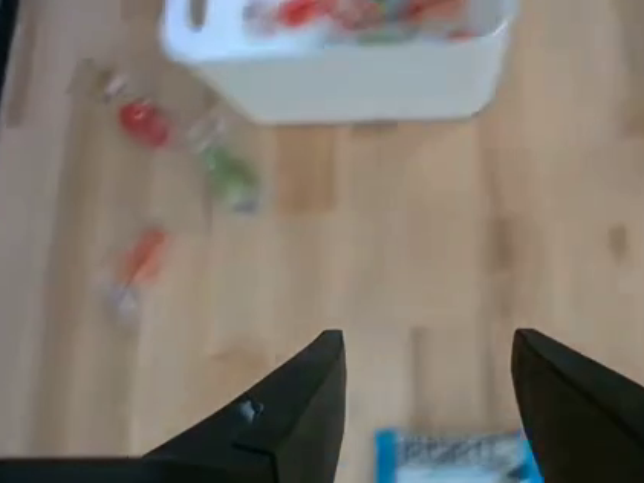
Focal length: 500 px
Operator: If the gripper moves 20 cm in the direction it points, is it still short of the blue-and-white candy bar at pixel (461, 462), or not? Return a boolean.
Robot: False
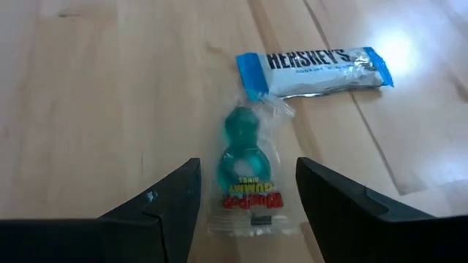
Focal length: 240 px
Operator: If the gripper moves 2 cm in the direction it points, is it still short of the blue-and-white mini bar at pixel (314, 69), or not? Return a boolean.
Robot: True
